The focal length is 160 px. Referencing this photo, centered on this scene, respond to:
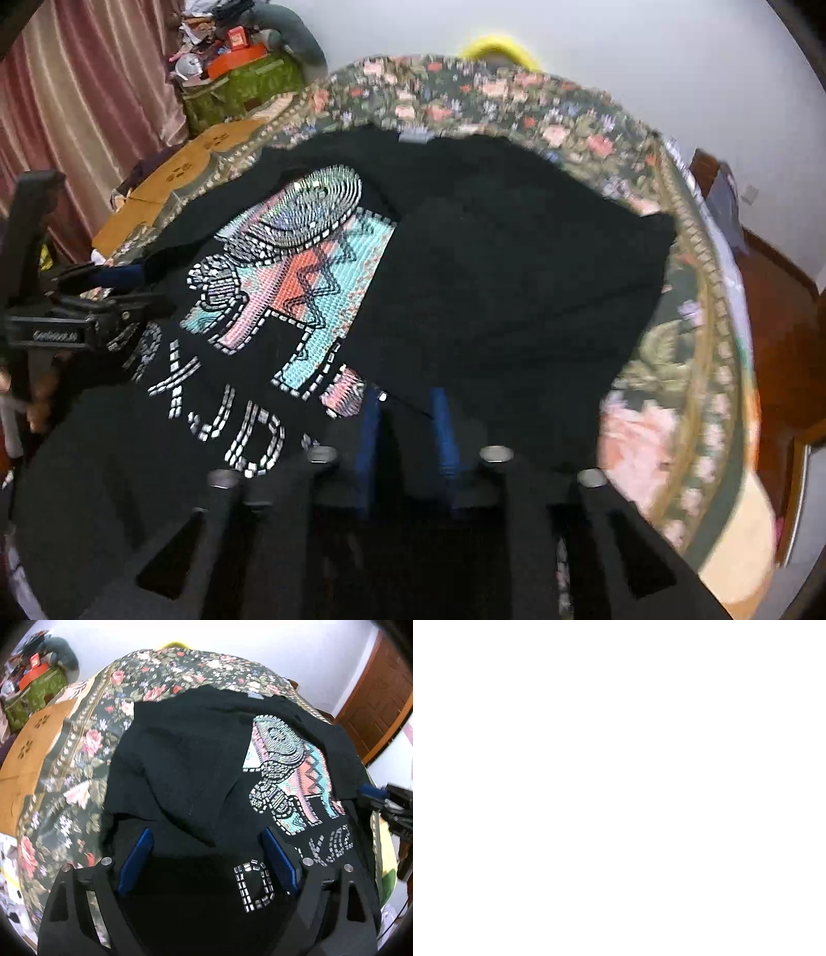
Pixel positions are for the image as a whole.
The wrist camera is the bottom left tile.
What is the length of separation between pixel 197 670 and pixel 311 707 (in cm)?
41.5

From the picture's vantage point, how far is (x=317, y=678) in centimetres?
113.3

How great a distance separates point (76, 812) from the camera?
139mm

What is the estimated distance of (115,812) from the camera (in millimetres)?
120

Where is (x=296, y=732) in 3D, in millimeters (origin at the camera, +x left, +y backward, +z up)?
(-122, -183, 74)

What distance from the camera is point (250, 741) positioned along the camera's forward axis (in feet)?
0.512

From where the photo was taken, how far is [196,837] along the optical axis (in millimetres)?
110

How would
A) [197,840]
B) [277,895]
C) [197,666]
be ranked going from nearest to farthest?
[277,895] → [197,840] → [197,666]

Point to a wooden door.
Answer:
(382, 692)

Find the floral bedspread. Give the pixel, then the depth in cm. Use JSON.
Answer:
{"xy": [85, 754], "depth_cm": 23.9}

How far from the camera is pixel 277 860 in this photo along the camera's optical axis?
0.074m

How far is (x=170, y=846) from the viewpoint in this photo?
0.335 feet

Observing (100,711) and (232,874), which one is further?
(100,711)

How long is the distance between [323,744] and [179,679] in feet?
1.200

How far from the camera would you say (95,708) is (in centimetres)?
27.3

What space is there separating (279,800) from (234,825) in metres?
0.056

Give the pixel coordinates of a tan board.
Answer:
(31,754)

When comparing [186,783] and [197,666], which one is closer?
[186,783]

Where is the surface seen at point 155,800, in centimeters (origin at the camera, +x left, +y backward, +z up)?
(4.2, -12.5, -1.1)

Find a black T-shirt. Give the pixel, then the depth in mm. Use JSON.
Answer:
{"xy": [181, 754], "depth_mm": 145}

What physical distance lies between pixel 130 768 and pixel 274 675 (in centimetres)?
59.9
